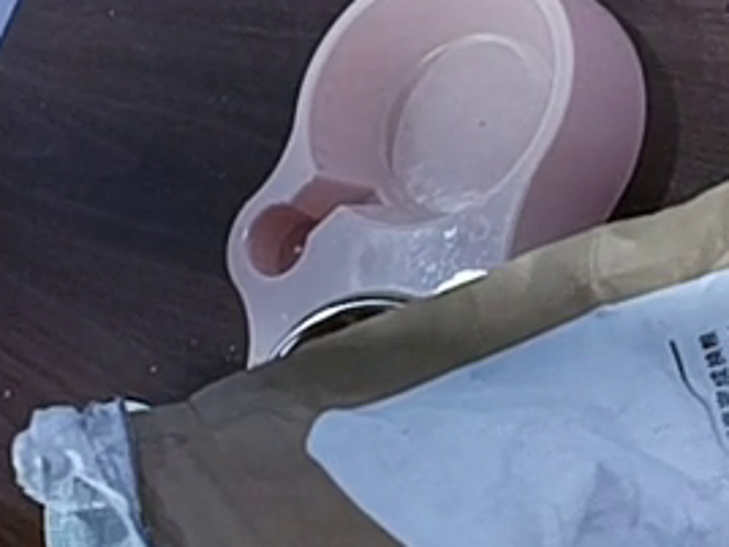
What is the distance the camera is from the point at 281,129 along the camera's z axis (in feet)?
1.628

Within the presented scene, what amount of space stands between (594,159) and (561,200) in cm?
2.3

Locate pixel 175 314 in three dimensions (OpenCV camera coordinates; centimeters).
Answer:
(-10.5, 2.3, 50.7)

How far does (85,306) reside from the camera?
21.85 inches

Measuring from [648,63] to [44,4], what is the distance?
50.7 centimetres

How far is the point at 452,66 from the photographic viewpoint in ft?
1.408

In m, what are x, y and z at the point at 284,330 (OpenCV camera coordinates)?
(-0.034, 0.024, 0.393)

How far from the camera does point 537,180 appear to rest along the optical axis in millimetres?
345

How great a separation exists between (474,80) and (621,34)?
0.239ft

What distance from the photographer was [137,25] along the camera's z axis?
0.605 metres

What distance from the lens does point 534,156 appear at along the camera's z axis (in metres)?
0.345

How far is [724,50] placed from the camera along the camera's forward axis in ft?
1.190

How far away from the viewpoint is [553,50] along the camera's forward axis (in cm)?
35.4

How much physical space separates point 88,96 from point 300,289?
0.305 m

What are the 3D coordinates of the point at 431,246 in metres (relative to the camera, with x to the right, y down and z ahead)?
(0.026, -0.011, 0.362)

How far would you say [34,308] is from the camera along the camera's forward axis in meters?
0.586

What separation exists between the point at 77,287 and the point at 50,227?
6.1 cm
